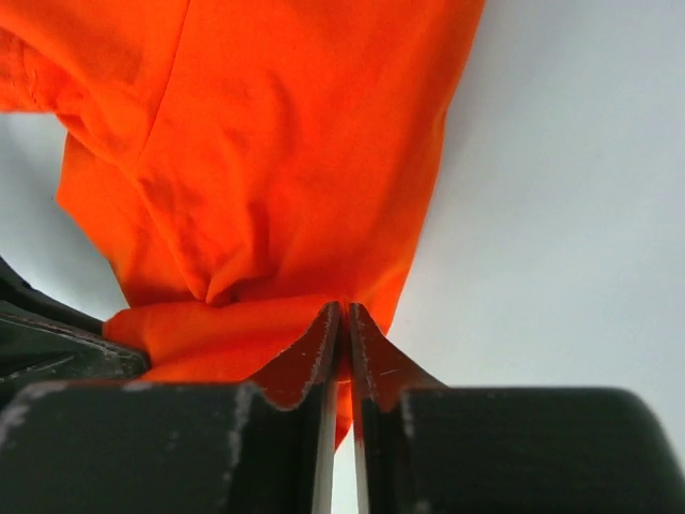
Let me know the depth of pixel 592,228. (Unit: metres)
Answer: 0.166 m
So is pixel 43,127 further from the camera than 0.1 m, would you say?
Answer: yes
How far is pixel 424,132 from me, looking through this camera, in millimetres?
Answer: 159 mm
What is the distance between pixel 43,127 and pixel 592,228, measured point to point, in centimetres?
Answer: 28.4 cm
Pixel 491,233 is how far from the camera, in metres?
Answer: 0.180 m
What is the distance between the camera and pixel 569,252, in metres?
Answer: 0.173 m
